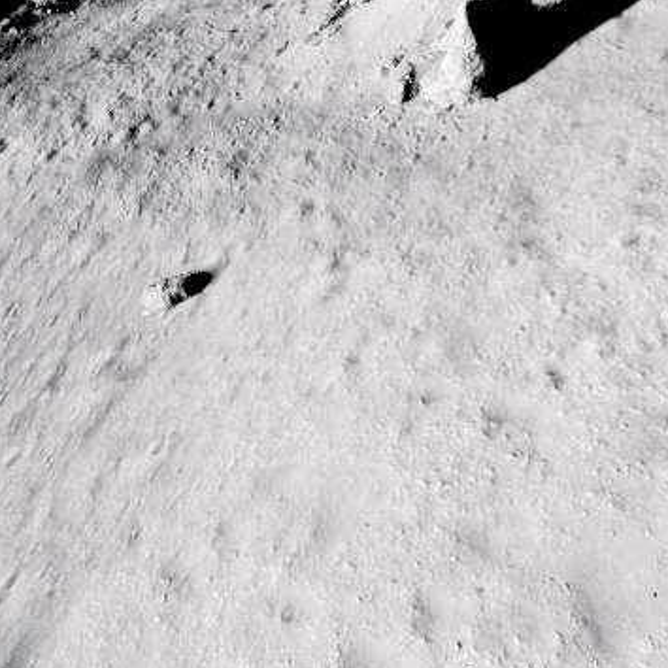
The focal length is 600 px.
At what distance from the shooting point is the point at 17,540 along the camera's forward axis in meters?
12.5

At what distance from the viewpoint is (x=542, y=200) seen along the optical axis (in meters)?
13.0

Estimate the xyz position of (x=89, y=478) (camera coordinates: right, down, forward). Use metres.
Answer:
(-5.24, 3.18, 13.02)

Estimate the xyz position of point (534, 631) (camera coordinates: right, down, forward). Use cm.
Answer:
(223, 328, 611)

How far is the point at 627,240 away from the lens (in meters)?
10.6

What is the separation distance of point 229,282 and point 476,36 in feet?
29.3

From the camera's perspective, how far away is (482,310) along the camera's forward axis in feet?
36.7

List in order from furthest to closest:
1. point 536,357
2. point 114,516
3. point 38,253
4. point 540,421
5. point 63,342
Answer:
point 38,253 > point 63,342 > point 114,516 > point 536,357 > point 540,421

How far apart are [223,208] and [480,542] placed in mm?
15601

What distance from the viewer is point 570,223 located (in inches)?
467

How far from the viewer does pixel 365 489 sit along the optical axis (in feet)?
29.9

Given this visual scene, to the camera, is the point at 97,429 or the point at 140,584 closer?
the point at 140,584

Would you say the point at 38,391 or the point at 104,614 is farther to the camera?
the point at 38,391

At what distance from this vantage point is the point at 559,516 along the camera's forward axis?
709 cm

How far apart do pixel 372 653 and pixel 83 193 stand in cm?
2352

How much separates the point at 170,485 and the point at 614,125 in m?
12.1

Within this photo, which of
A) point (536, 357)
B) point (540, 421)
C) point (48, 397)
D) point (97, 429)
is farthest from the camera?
point (48, 397)

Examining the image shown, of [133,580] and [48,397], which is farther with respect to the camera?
[48,397]

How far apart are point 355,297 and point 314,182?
658cm

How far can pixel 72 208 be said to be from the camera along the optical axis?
25325mm

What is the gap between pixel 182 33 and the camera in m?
37.4

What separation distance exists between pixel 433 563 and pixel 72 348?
553 inches

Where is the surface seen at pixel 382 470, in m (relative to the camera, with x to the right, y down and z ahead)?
(0.77, 2.18, 9.25)
